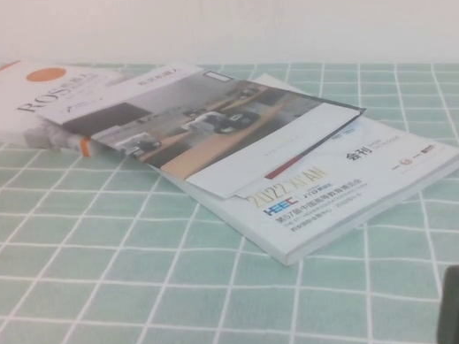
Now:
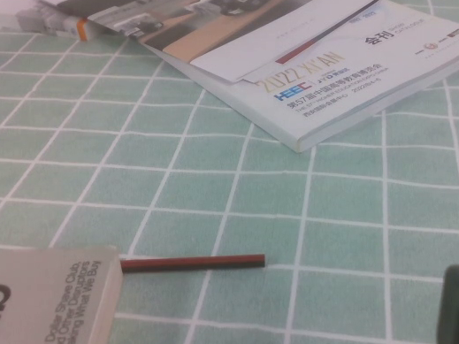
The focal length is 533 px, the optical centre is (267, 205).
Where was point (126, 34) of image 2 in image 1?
[126, 152]
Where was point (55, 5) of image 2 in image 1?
[60, 124]
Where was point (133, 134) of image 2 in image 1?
[132, 249]
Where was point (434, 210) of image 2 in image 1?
[415, 324]
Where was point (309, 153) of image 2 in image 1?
[297, 266]
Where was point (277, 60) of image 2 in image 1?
[266, 176]
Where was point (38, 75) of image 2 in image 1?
[42, 191]
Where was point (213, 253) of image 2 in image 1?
out of view
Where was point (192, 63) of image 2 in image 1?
[187, 180]
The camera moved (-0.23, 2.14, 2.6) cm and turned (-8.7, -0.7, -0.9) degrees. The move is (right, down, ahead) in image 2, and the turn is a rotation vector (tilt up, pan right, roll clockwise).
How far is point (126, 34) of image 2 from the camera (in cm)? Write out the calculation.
Match in image 1: (126, 152)
Lens distortion: small
Corrected for the turn = (126, 152) rotated by (8.7, 0.7, 0.9) degrees = (131, 66)
Disparity in y = 66 − 34 = 32 px
Pixels from centre = 66 − 205 = -139 px
Depth = (focal length × move down − pixels from centre × move ahead) / disparity = (533 × 2.14 − (-139) × 2.6) / 32 = (1140.62 − (-361.4)) / 32 = 1502.02 / 32 = 46.9 cm
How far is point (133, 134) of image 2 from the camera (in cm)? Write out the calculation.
Match in image 1: (132, 249)
Lens distortion: small
Corrected for the turn = (132, 249) rotated by (8.7, 0.7, 0.9) degrees = (139, 166)
Disparity in y = 166 − 134 = 32 px
Pixels from centre = 166 − 205 = -39 px
Depth = (focal length × move down − pixels from centre × move ahead) / disparity = (533 × 2.14 − (-39) × 2.6) / 32 = (1140.62 − (-101.4)) / 32 = 1242.02 / 32 = 38.8 cm
